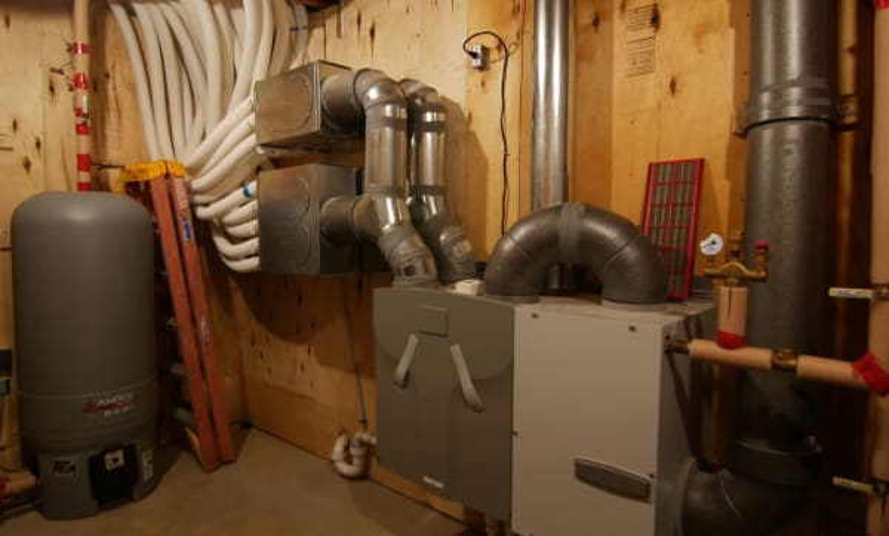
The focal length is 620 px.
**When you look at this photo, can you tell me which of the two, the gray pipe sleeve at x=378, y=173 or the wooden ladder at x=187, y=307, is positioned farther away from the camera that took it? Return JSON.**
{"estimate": "wooden ladder"}

